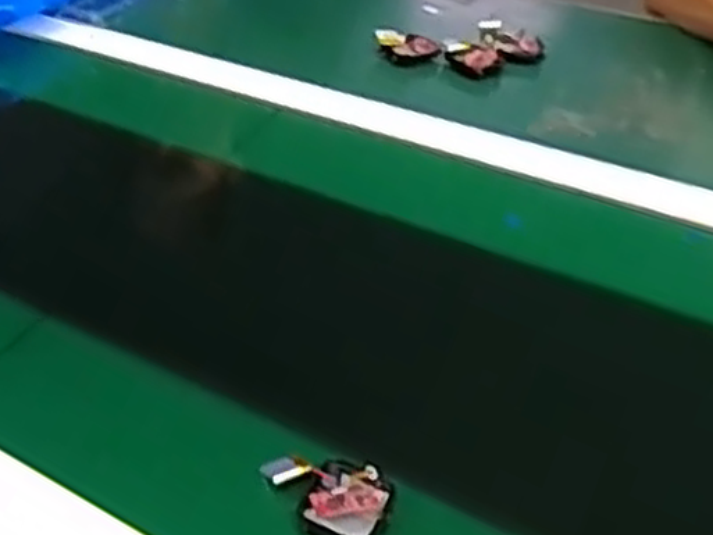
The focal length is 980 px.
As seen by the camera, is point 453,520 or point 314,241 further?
point 314,241

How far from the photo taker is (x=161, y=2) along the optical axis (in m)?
0.925

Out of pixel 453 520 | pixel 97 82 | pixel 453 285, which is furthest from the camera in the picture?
pixel 453 285

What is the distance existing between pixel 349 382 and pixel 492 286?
0.767ft

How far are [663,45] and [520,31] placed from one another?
11.5 centimetres

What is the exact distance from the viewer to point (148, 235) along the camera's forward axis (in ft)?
4.530

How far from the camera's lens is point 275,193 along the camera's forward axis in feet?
4.353

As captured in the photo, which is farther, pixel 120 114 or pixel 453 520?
pixel 120 114

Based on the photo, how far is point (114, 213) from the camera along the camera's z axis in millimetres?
1388

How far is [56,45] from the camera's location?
0.840m

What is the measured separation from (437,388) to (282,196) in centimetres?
31.6

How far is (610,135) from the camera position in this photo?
0.771 meters

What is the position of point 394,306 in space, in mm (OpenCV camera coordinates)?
(41, 49, 1379)

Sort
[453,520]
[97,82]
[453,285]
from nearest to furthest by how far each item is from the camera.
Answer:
[453,520], [97,82], [453,285]

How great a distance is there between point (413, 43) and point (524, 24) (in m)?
0.110

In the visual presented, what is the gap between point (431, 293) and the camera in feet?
4.472

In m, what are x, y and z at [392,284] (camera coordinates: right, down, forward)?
(0.040, 0.019, 1.378)

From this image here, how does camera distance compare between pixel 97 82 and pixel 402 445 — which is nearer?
pixel 97 82

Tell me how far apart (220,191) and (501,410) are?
0.451 meters

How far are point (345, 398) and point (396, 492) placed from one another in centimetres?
90.1

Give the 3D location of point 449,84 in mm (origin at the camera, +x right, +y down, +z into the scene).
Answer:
(73, -155, 845)

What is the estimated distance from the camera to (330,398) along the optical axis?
1399 mm

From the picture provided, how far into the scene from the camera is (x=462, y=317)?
135.7cm
